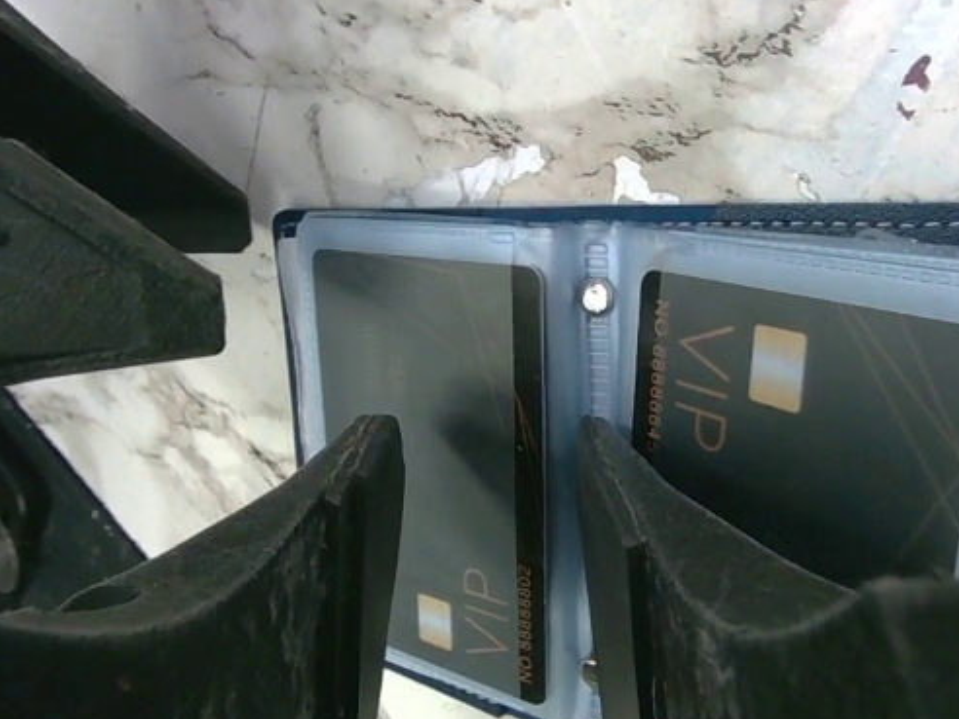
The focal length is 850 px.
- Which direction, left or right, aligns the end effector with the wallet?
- right
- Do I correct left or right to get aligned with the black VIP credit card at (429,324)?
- left
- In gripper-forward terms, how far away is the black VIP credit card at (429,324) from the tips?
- approx. 2.0 centimetres
